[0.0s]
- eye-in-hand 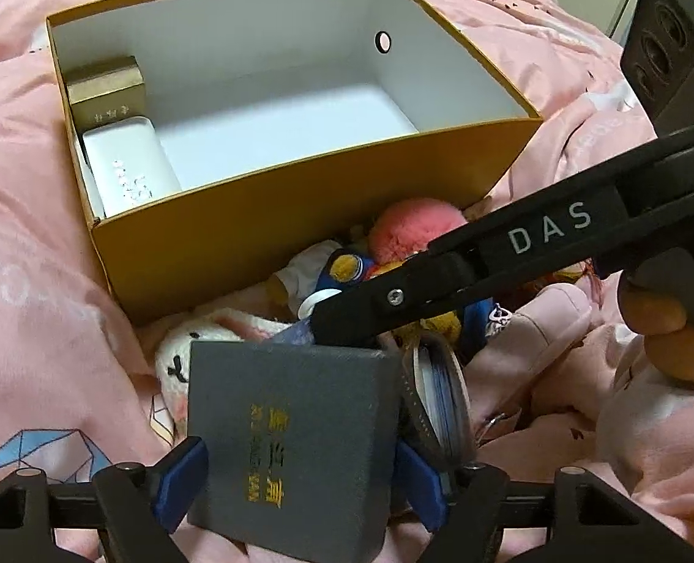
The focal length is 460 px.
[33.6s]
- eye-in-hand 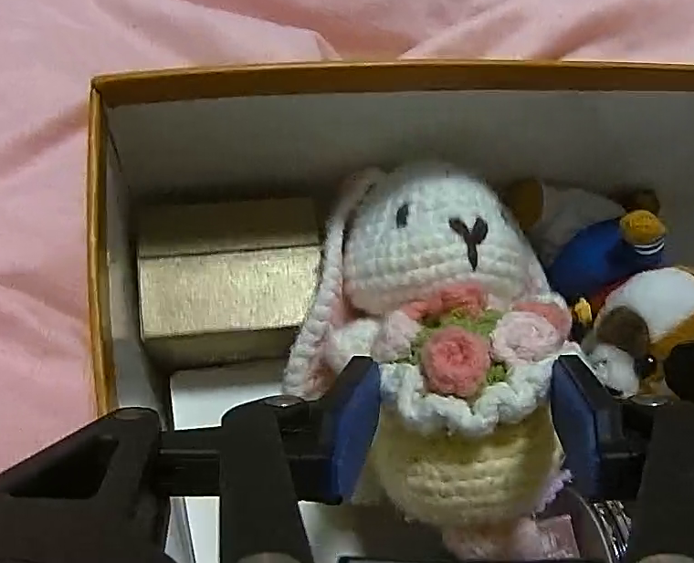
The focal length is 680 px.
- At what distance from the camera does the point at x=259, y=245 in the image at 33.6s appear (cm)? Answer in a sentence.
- The camera is 20.9 centimetres from the point at x=259, y=245 in the image at 33.6s.
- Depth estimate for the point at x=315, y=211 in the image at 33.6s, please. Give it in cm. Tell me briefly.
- 22.5 centimetres, roughly.
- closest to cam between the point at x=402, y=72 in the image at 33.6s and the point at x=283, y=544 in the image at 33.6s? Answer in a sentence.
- The closer one is the point at x=283, y=544 in the image at 33.6s.
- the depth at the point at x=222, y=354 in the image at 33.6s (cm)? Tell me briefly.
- 21.7 centimetres or so.
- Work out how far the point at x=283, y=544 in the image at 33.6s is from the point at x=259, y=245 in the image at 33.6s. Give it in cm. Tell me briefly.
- Approximately 14.4 centimetres.
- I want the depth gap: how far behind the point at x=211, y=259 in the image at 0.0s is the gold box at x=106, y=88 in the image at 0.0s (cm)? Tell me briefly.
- Just about 4.4 centimetres.
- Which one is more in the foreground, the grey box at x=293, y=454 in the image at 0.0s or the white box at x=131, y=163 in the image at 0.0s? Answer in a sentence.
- I'd say the grey box.
